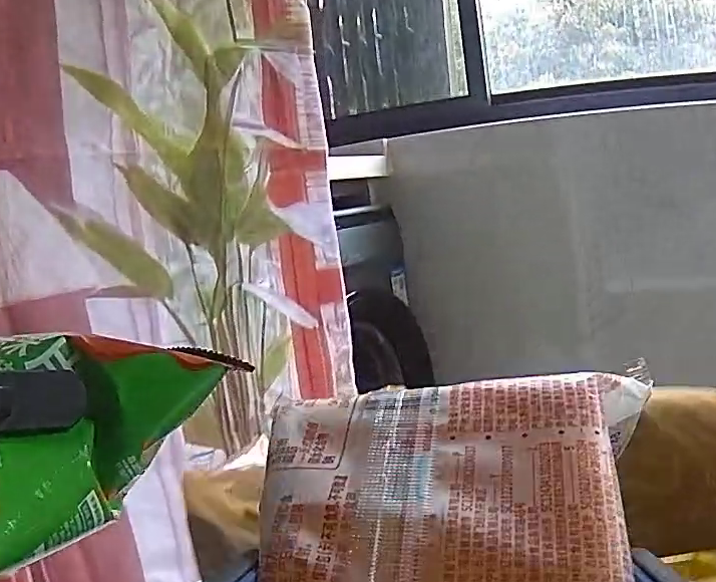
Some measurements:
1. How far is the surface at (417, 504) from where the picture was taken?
The depth is 117 mm.
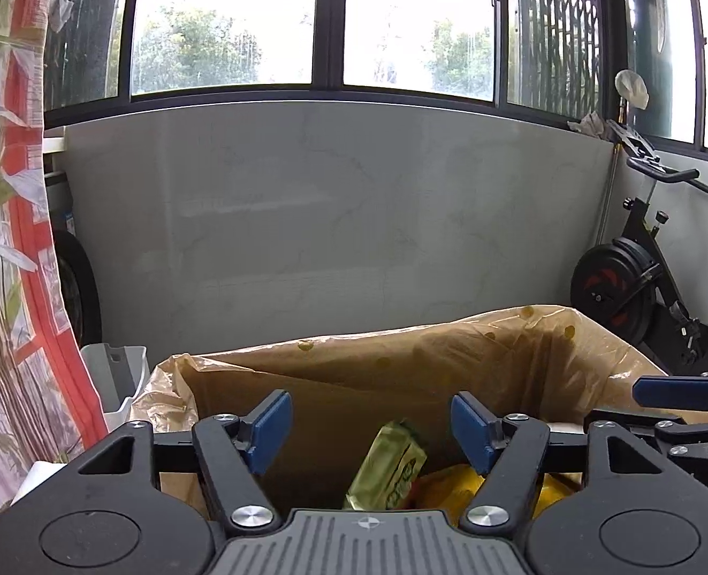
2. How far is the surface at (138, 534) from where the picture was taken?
The depth is 50 mm.
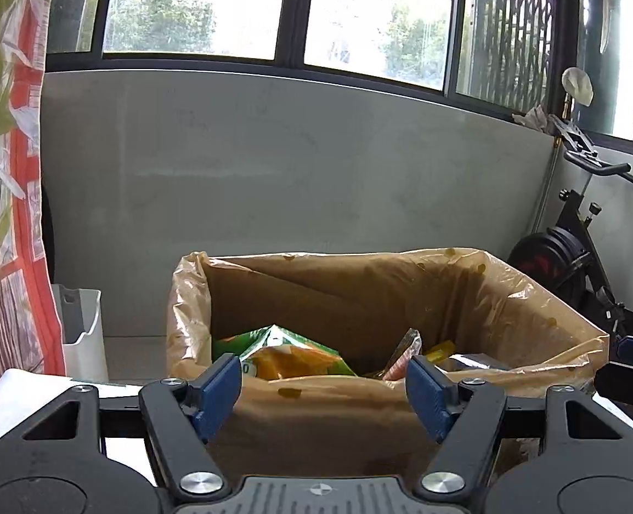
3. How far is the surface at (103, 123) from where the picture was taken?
The depth is 1183 mm.
